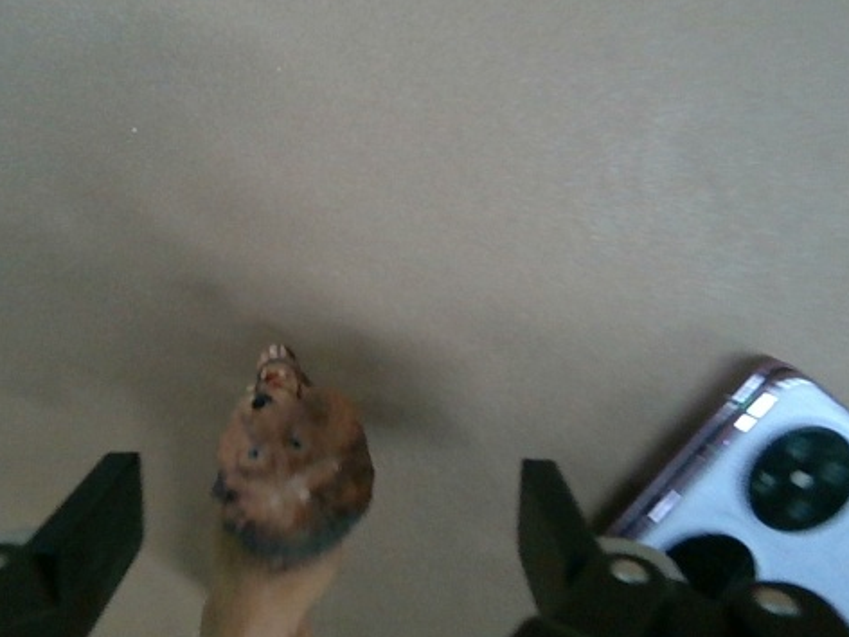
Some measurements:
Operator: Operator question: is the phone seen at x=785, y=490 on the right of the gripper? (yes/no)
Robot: Yes.
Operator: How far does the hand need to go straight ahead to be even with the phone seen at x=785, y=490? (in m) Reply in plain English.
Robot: The along-axis distance from the fingertips to the phone seen at x=785, y=490 works out to 0.029m.
